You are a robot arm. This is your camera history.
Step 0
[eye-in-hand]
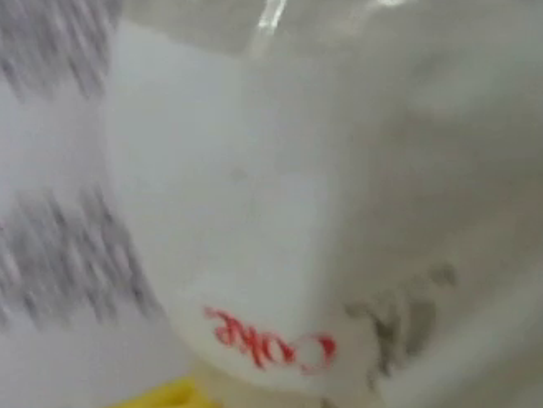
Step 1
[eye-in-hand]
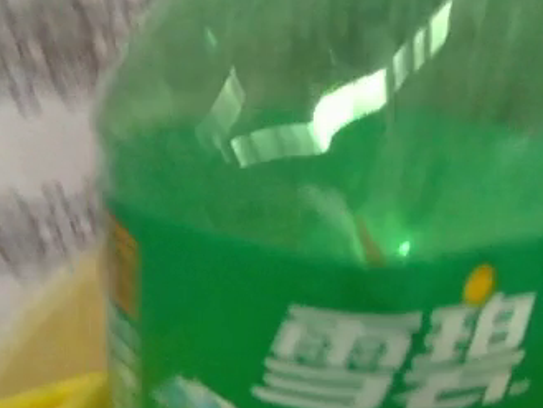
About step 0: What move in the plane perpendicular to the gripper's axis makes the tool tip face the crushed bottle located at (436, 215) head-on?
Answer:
0.7 cm right, then 4.2 cm up
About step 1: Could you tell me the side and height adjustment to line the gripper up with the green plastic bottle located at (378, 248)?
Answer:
0.2 cm right, then 3.9 cm up
